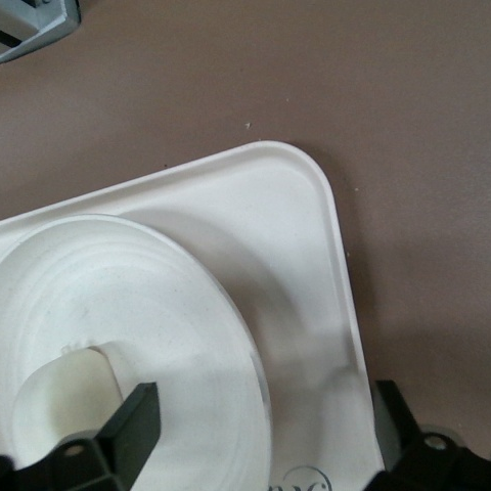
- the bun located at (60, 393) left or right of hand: left
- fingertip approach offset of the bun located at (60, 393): 0.027 m
